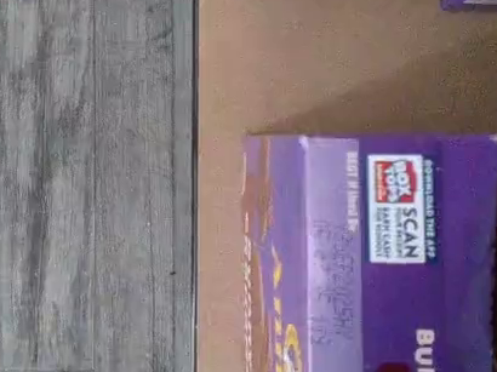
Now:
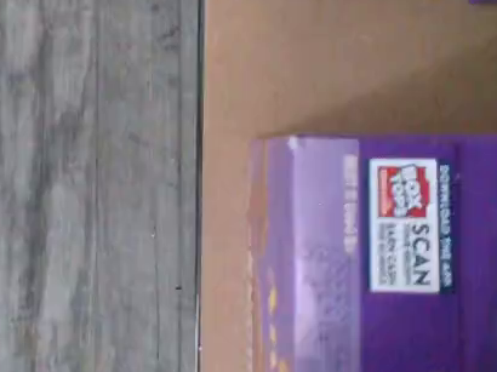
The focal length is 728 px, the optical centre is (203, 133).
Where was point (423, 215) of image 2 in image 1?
[412, 200]
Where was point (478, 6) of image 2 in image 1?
[450, 13]
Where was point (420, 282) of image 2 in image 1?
[409, 255]
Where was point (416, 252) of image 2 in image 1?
[406, 231]
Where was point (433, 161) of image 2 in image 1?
[419, 157]
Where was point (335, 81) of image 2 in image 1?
[319, 80]
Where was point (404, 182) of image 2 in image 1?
[396, 174]
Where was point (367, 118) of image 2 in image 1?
[349, 114]
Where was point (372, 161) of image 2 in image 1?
[370, 157]
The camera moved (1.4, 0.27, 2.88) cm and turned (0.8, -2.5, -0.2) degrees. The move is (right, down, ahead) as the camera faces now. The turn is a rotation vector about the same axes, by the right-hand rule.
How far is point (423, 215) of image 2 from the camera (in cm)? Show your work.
In image 1: (412, 200)
Lens distortion: small
Without the rotation = (412, 200) rotated by (-0.8, 2.5, 0.2) degrees = (447, 212)
Parallax in x = 447 − 423 = 24 px
Pixels from centre = 447 − 203 = 244 px
Depth = (focal length × move right − pixels from centre × move ahead) / parallax = (728 × 1.4 − 244 × 2.88) / 24 = (1019.2 − 702.72) / 24 = 316.48 / 24 = 13.2 cm
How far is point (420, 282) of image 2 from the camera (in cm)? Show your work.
In image 1: (409, 255)
Lens distortion: small
Without the rotation = (409, 255) rotated by (-0.8, 2.5, 0.2) degrees = (444, 268)
Parallax in x = 444 − 420 = 24 px
Pixels from centre = 444 − 203 = 241 px
Depth = (focal length × move right − pixels from centre × move ahead) / parallax = (728 × 1.4 − 241 × 2.88) / 24 = (1019.2 − 694.08) / 24 = 325.12 / 24 = 13.5 cm
